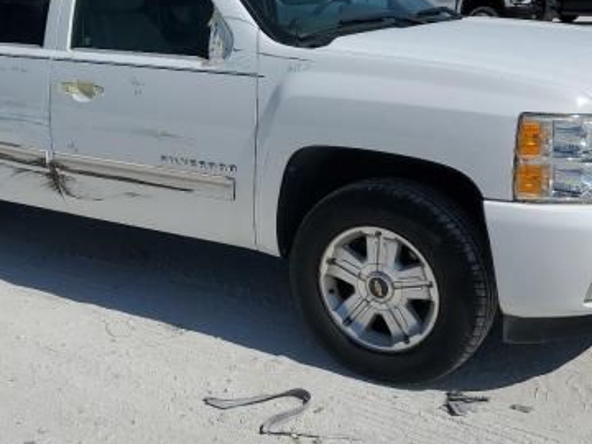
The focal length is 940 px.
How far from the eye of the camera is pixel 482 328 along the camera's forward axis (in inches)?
144

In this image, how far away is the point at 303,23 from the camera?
13.4 feet

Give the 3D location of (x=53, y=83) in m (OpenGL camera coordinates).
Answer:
(-1.20, 0.68, -4.54)

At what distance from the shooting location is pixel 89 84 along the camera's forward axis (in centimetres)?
441

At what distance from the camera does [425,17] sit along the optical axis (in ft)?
15.3

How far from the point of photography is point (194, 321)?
15.0 feet

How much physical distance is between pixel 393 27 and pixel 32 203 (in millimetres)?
2091

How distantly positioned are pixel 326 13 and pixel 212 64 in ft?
2.02

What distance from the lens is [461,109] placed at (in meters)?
3.44

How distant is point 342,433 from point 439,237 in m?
0.81

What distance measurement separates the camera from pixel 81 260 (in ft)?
17.9

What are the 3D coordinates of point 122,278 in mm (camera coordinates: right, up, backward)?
(-956, -313, -5150)

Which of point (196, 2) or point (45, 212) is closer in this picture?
point (196, 2)

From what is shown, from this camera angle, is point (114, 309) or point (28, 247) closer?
point (114, 309)

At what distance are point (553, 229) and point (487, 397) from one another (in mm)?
833

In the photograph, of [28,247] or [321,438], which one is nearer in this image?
[321,438]

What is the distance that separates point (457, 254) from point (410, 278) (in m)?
0.25

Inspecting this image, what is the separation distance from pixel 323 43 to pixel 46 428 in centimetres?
189

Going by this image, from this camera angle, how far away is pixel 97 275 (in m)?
5.21

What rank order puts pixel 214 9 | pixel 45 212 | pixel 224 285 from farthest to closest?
pixel 45 212, pixel 224 285, pixel 214 9

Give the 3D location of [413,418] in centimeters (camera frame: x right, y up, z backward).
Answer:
(44, -74, -367)

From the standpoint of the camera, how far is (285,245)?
4.15 metres

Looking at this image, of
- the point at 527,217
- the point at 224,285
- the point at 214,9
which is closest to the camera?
the point at 527,217
